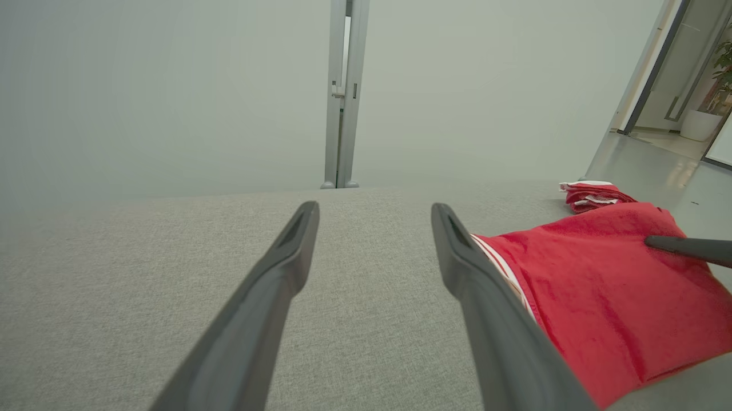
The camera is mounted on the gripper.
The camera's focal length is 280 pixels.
Euclidean distance the garment at column 600, row 296 to point column 191, row 112:
75.1 centimeters
line length point column 408, row 335 to point column 99, row 15:
73.7 centimeters
point column 424, row 181 ↔ point column 607, row 268 distance:
62.7 centimeters
measured depth of point column 99, row 15:
48.2 centimeters
the garment at column 600, row 296 camera distance:
25.4 centimeters
